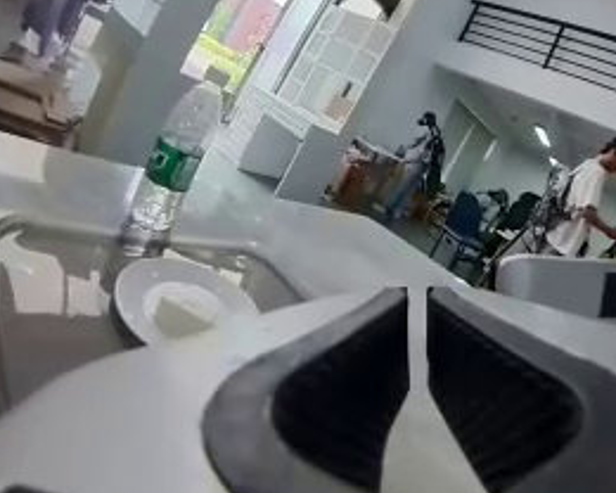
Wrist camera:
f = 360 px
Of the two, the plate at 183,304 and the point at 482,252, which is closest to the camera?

plate at 183,304

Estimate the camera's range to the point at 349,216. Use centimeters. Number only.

101.8

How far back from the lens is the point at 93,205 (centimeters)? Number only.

46.9

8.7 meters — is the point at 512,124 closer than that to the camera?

Yes.

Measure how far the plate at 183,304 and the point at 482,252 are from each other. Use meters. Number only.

3.259

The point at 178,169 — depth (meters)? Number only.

0.460

